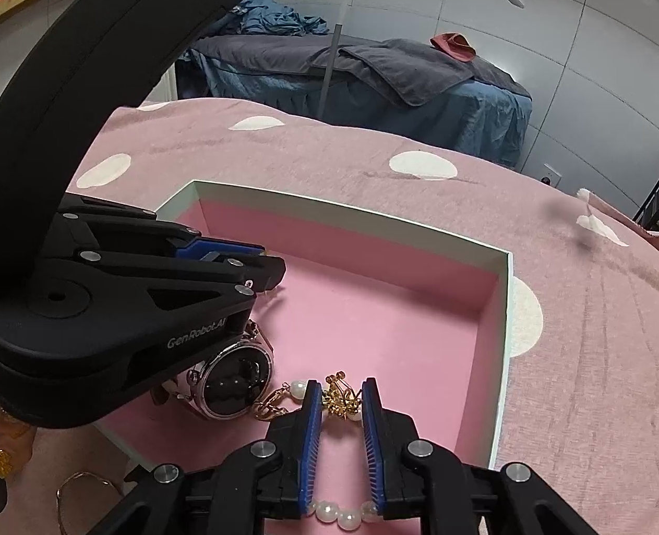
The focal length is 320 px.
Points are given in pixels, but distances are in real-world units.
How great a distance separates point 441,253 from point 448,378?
65 mm

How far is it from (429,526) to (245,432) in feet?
0.341

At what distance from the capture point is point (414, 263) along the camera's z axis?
17.3cm

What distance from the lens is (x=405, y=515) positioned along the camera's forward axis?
0.059m

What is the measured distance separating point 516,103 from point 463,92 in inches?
10.18

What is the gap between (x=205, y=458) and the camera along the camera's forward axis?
0.119 meters

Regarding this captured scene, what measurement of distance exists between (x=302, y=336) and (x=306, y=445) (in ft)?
0.291

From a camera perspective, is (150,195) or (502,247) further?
(150,195)

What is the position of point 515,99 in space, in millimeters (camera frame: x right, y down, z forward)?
(523, -506, 720)

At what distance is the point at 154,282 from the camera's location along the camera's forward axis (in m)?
0.076

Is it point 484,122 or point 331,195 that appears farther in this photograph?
point 484,122

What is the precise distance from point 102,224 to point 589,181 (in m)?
1.326

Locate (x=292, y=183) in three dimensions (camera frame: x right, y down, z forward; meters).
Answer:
(-0.032, -0.073, 0.269)

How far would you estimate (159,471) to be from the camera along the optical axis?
0.061 meters

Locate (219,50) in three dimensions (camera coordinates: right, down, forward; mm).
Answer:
(-518, -1033, 1187)

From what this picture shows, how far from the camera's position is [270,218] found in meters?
0.194

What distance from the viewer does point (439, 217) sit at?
0.780 feet

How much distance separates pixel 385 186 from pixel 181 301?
22.0 centimetres

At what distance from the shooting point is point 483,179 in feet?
0.947

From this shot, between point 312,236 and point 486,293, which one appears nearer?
point 486,293

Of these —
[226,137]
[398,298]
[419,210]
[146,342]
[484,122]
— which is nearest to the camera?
[146,342]

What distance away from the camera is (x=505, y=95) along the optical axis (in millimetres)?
690

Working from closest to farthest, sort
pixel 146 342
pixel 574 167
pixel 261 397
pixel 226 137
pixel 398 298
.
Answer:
pixel 146 342, pixel 261 397, pixel 398 298, pixel 226 137, pixel 574 167
